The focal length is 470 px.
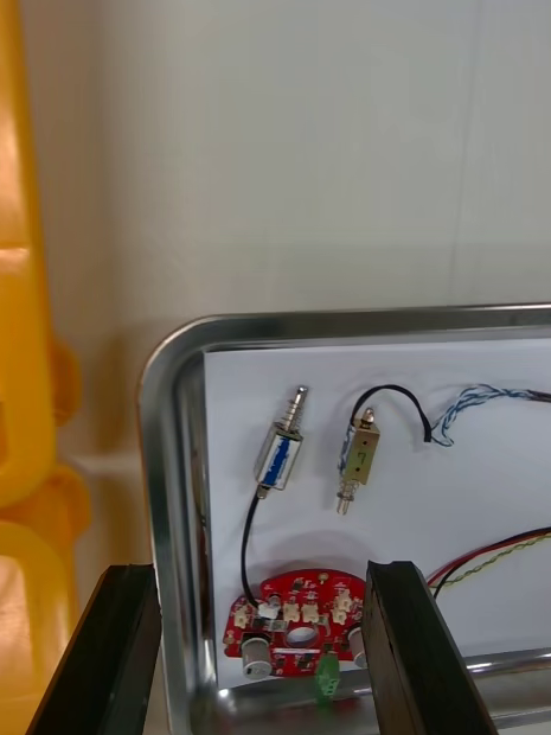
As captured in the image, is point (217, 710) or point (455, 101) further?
point (217, 710)

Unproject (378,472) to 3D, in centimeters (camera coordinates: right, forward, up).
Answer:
(5.7, 26.2, -5.8)

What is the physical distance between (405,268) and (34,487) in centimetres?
19.3

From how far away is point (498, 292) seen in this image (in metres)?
0.248

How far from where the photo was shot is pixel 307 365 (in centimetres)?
24.0

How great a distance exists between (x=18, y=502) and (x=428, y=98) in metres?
0.249

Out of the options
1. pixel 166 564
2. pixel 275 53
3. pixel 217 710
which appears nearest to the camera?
pixel 275 53

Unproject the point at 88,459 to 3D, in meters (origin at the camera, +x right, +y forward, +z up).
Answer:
(-0.095, 0.235, -0.047)

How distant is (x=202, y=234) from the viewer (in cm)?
21.7

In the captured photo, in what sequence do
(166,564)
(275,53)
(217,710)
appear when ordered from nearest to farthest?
(275,53) < (166,564) < (217,710)

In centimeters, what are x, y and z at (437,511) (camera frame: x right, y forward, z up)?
(9.5, 27.5, -8.4)

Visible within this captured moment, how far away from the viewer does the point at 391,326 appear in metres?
0.212

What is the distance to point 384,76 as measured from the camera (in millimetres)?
213

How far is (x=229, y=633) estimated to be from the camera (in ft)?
0.869

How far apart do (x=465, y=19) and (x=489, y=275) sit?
12.0 centimetres

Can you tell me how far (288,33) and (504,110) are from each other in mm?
111

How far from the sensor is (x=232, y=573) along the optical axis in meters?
0.263

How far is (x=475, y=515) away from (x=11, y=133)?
0.961 ft

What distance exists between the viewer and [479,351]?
254 mm

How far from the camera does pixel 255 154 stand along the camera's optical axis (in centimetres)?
21.3

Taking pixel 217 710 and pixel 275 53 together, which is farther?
pixel 217 710

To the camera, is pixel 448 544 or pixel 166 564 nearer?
pixel 166 564

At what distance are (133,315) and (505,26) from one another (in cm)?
22.2
